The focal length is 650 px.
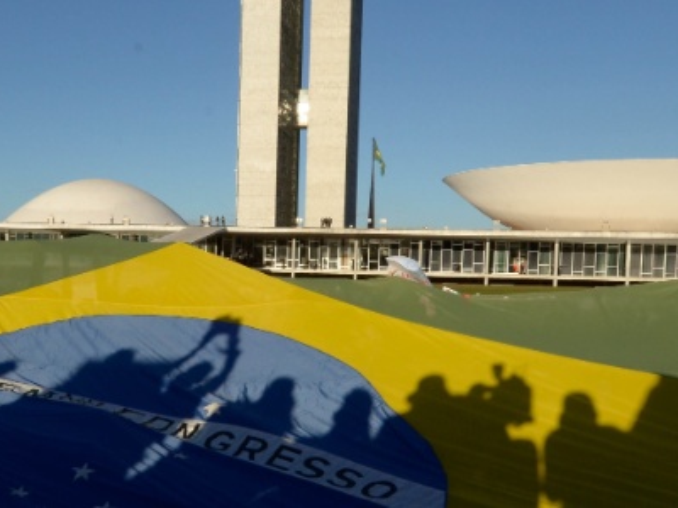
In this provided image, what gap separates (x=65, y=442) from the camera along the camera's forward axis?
19.0ft

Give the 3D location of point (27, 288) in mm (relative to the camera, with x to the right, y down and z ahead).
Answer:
(-4566, 510, 9786)

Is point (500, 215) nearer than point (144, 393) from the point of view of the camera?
No

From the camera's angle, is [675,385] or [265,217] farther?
[265,217]

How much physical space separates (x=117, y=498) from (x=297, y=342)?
309 centimetres

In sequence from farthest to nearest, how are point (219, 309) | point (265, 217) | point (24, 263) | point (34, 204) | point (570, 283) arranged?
1. point (34, 204)
2. point (265, 217)
3. point (570, 283)
4. point (24, 263)
5. point (219, 309)

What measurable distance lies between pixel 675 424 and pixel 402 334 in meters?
2.95

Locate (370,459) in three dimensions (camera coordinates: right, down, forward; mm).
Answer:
(284, 1846, 5794)

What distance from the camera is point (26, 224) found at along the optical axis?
1771 inches

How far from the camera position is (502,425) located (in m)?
6.02

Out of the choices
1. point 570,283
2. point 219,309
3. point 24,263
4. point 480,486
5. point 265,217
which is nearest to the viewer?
point 480,486

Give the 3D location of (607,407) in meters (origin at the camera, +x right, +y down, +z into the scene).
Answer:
(2.59, 1.48, 6.10)

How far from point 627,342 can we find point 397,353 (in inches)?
129

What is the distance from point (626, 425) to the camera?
5.88 metres

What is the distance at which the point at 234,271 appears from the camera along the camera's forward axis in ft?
28.7

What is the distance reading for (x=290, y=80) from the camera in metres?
56.0

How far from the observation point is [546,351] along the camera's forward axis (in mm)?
7188

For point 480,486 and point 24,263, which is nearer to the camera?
point 480,486

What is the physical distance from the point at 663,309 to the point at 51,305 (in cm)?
869

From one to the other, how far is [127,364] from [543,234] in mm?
32978

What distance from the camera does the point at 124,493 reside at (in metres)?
5.11

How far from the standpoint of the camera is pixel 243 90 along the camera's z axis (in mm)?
50472

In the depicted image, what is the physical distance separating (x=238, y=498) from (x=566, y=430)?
3013 mm
